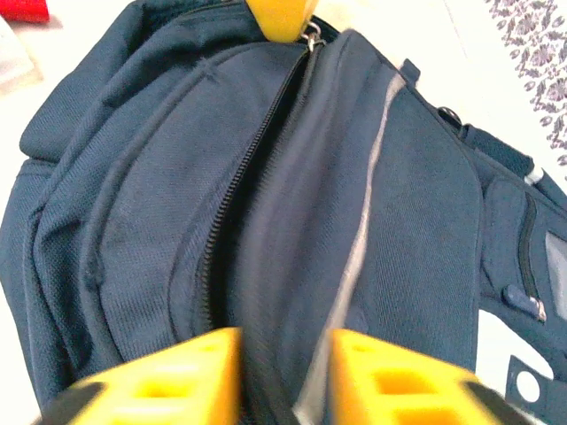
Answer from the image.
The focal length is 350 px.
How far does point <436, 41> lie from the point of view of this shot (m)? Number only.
0.486
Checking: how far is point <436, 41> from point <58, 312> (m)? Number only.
0.548
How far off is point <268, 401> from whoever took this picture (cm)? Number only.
8.2
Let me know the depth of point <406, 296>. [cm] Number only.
16.8
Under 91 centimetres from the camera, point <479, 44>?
yes
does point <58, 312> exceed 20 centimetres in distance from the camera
no
